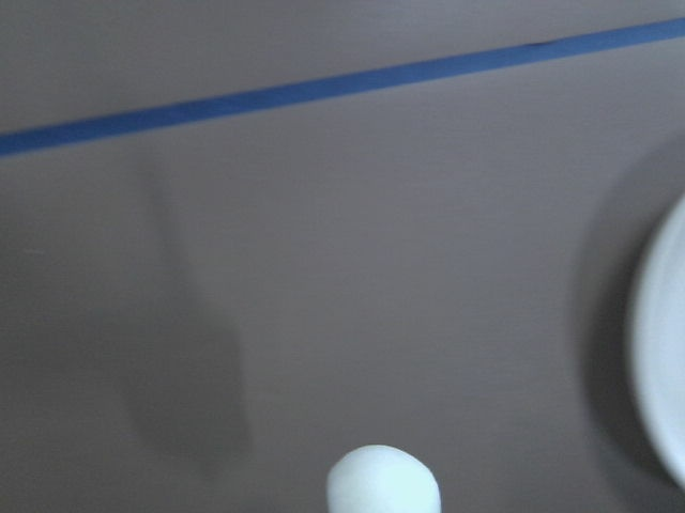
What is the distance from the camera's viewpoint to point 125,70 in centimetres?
22.0

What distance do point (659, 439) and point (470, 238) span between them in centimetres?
13.1

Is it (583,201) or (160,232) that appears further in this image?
(583,201)

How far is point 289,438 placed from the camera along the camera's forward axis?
229 millimetres

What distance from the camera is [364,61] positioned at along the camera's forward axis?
0.237m

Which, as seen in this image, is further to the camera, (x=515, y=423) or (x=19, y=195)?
(x=515, y=423)

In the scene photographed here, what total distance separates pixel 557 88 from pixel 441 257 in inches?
4.21

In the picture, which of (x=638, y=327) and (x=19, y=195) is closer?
(x=19, y=195)

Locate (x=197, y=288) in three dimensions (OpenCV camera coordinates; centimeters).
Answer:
(-6.5, 1.3, 22.3)

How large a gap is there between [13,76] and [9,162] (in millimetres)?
37

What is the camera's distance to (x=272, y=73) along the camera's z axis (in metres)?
0.230

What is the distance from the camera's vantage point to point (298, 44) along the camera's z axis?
0.232 metres

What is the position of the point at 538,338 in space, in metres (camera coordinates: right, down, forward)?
(0.098, 0.040, 0.250)

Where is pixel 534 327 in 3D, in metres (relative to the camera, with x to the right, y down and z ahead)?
(0.096, 0.034, 0.249)

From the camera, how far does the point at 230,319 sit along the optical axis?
22.5 cm

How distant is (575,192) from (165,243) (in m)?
0.203

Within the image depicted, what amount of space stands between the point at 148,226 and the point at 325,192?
0.081 m

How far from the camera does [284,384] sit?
22.9cm

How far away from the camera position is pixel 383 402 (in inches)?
9.30

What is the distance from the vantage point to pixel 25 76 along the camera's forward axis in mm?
213

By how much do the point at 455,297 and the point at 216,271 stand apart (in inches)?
4.49
